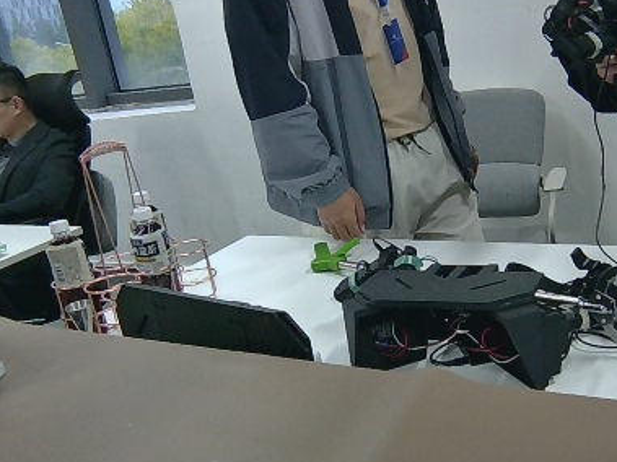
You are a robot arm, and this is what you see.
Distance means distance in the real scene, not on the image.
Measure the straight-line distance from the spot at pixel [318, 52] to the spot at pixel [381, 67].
approximately 0.14 metres

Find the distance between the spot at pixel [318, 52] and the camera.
approximately 1.58 metres

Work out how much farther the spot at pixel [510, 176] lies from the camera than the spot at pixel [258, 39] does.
approximately 0.95 metres

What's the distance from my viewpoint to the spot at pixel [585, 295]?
approximately 1.02 metres

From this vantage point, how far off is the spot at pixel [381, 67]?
approximately 1.62 metres

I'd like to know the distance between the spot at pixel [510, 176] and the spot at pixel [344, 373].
approximately 1.81 metres

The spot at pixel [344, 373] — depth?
approximately 0.85 metres

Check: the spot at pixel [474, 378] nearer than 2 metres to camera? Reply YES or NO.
YES

